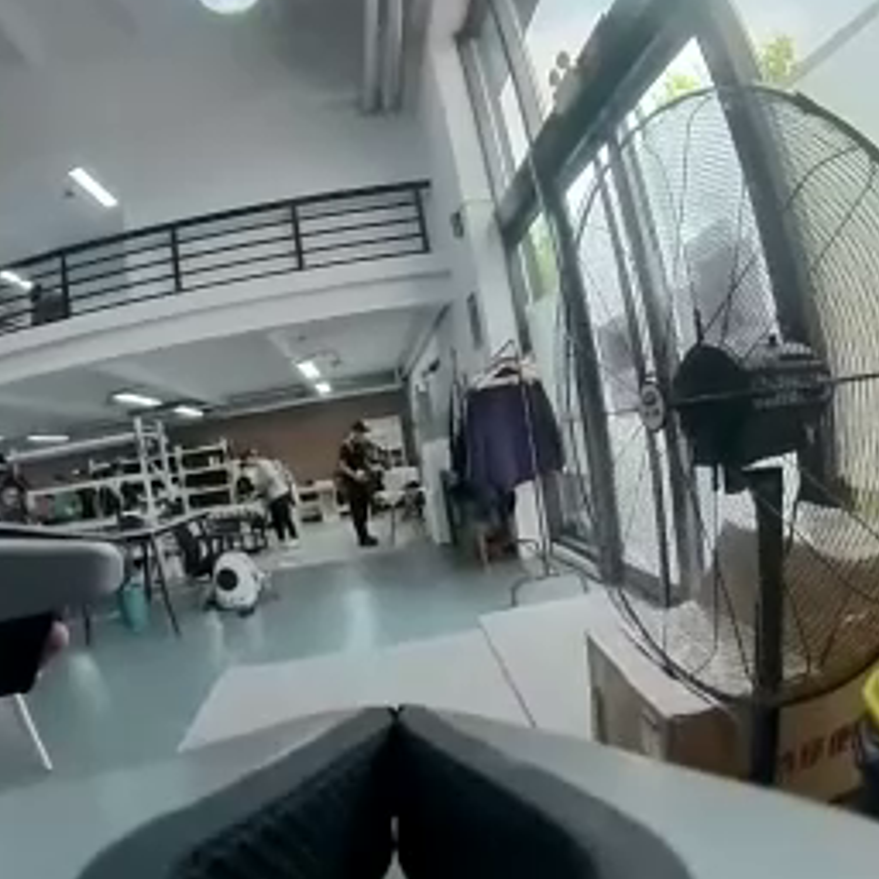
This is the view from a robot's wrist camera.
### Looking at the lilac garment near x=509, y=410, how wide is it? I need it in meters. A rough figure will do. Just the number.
0.62

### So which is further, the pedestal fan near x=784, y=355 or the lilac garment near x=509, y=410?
lilac garment

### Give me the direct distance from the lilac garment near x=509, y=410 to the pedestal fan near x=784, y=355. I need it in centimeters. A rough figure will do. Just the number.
264

